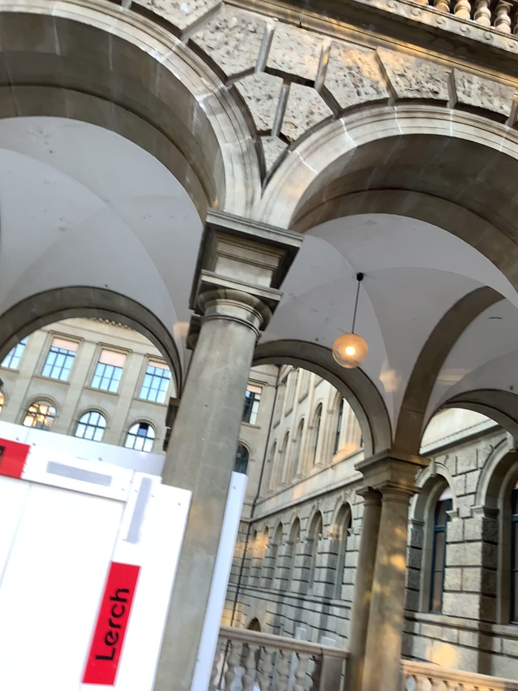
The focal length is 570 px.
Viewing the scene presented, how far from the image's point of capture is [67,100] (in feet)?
15.5

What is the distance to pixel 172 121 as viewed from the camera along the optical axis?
4426 millimetres

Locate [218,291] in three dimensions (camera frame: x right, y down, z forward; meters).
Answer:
(-0.24, -0.28, 3.45)

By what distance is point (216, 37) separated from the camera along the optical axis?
411 cm

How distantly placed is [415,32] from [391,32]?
200mm

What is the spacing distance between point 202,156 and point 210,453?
8.01ft

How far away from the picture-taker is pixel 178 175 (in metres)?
4.80

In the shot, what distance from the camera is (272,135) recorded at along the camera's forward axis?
393 cm

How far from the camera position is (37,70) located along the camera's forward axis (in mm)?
4426

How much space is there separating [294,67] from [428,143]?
116 centimetres

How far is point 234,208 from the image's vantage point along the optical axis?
3.67 metres

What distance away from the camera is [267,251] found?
355 cm

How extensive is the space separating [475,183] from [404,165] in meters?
0.60

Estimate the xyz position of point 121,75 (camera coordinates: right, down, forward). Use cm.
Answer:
(-103, -198, 433)

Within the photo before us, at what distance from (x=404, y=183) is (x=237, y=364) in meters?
2.51

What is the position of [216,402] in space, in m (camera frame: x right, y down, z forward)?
(-0.23, 0.35, 3.19)

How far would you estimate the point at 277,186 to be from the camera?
3830mm
